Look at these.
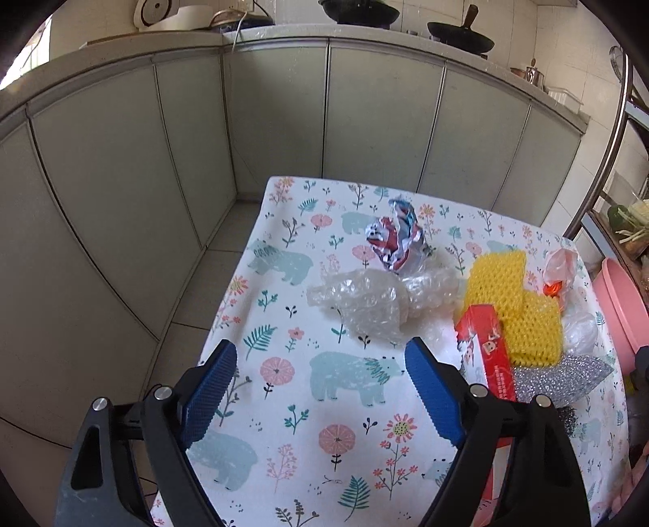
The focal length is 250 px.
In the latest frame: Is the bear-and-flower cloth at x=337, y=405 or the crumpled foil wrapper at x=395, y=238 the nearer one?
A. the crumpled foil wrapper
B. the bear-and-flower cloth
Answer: B
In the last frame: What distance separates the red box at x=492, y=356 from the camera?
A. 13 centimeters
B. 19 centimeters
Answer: A
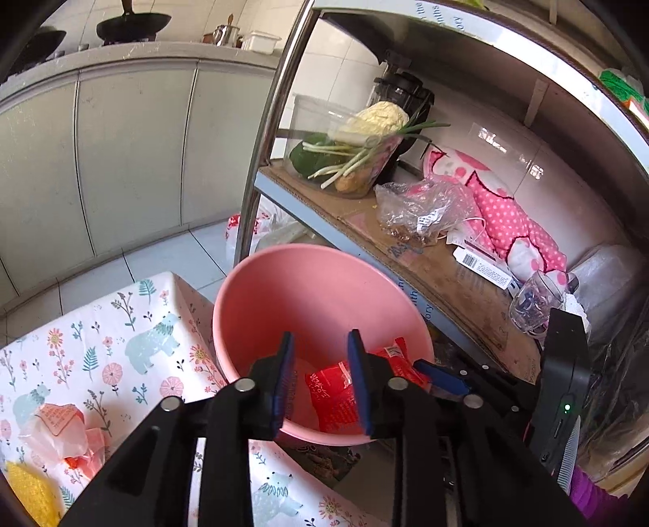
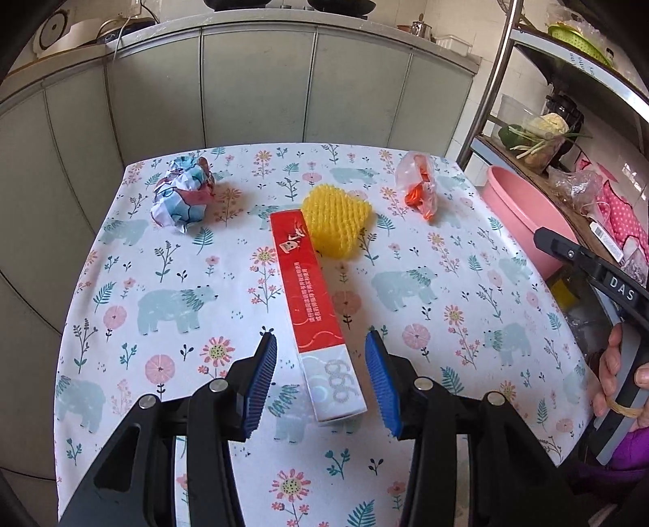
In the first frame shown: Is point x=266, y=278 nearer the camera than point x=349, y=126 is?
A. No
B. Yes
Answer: B
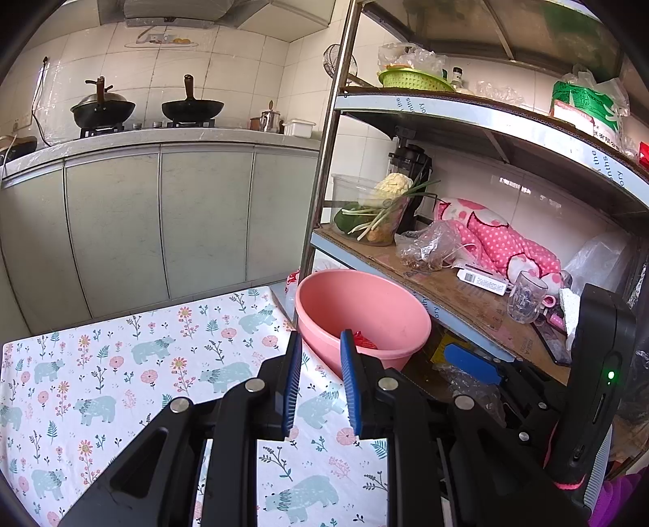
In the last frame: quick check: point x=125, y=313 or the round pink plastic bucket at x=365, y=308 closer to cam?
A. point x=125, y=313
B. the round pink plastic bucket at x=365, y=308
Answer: B
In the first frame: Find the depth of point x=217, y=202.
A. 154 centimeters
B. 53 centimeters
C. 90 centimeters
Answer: C
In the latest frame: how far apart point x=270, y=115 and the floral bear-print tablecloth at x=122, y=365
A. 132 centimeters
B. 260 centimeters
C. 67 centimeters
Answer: A
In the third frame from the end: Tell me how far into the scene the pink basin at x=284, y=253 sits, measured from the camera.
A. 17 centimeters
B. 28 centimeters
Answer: B
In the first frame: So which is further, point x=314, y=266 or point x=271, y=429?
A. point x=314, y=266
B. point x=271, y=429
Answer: A
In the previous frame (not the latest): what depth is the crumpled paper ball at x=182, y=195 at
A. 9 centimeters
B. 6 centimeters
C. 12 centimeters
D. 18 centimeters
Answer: D
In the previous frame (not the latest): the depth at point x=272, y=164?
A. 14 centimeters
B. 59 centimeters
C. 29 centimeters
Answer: C
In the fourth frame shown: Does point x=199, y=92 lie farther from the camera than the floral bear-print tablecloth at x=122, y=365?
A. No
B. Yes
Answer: B
